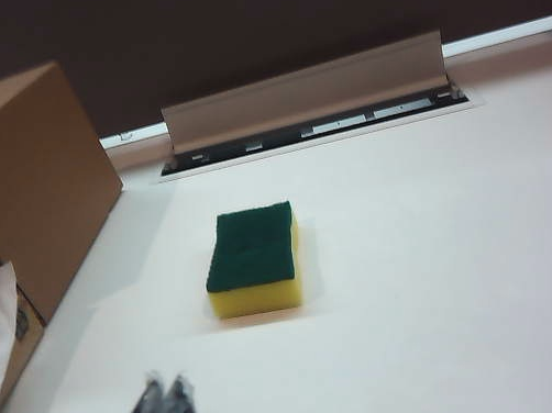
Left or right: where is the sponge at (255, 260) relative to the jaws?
Right

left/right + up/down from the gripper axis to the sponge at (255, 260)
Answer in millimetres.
35 mm right; 172 mm down

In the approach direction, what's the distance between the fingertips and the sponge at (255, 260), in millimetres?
247 mm

